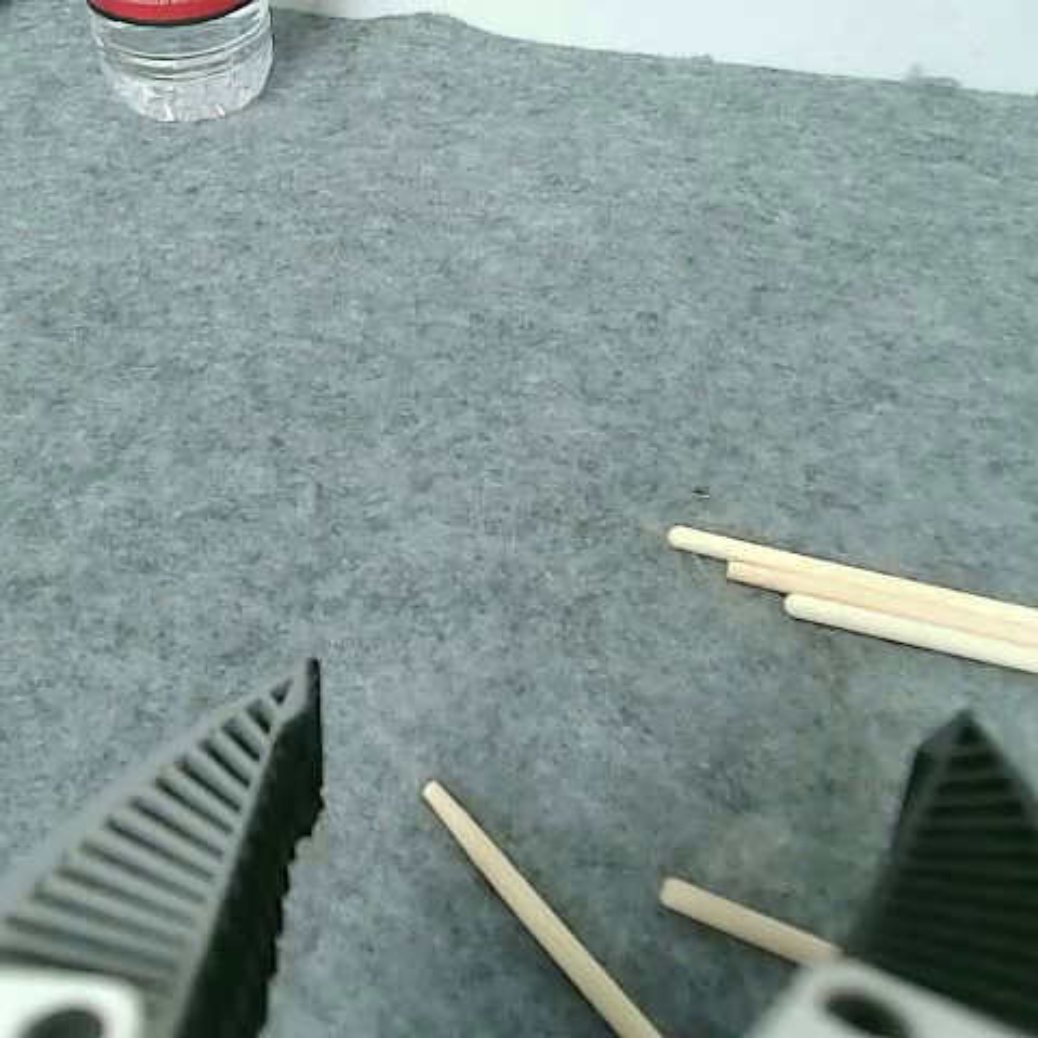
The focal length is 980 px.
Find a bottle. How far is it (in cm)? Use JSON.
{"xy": [182, 42], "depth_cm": 29.4}
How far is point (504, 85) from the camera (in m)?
0.32
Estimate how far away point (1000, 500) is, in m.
0.22
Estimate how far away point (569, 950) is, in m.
0.16
